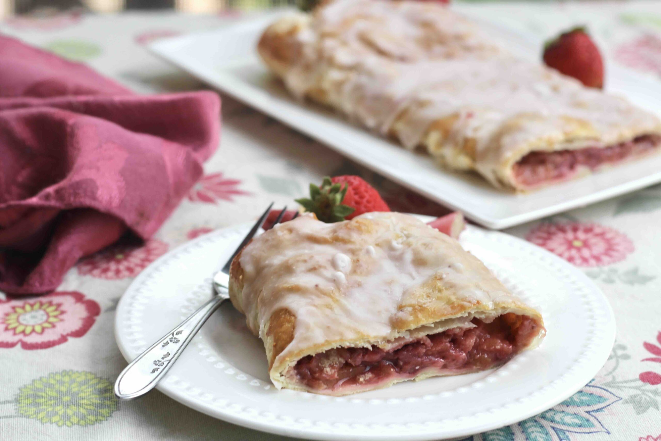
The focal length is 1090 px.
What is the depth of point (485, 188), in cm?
65.9
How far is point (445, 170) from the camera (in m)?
0.685
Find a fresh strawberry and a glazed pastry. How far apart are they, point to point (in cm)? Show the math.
Fresh strawberry: pixel (342, 199), depth ≈ 52.9 cm
Glazed pastry: pixel (375, 305), depth ≈ 44.7 cm
Gap across the image ≈ 4.7 cm
Depth gap = 52.9 − 44.7 = 8.2 cm
Distance = √(gap across the image² + depth gap²) = √(4.7² + 8.2²) = 9.5 cm
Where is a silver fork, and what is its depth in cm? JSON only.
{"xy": [181, 333], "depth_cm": 45.9}
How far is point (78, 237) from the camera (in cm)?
55.1
